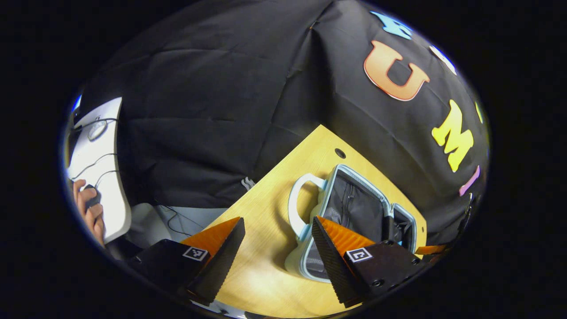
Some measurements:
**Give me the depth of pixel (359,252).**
2.5 inches

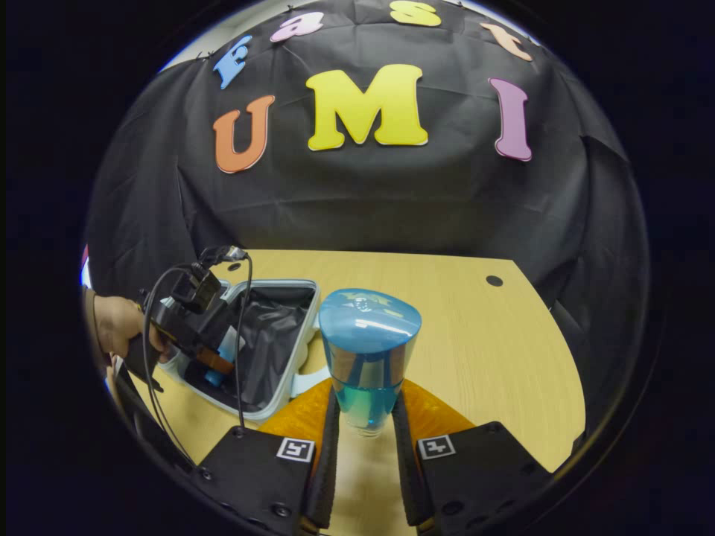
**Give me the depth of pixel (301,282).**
18.9 inches

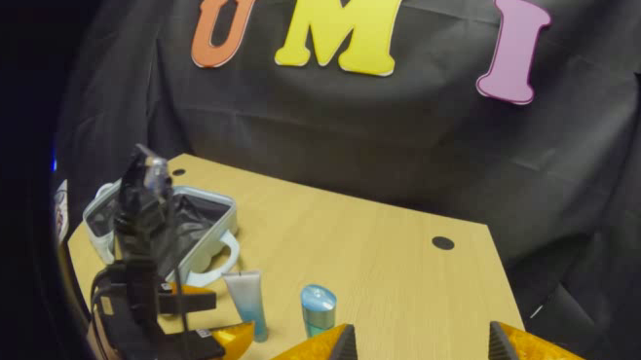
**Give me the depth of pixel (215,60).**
37.0 inches

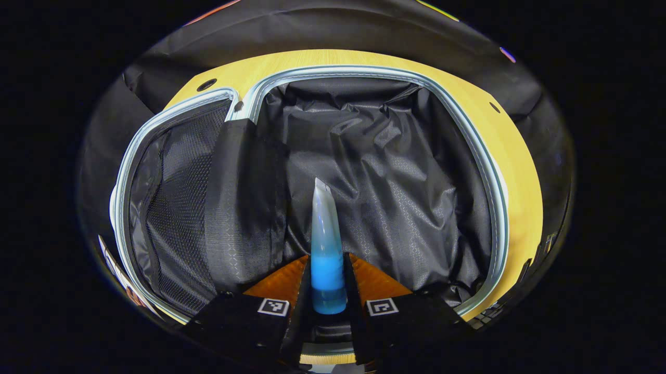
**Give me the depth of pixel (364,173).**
6.6 inches

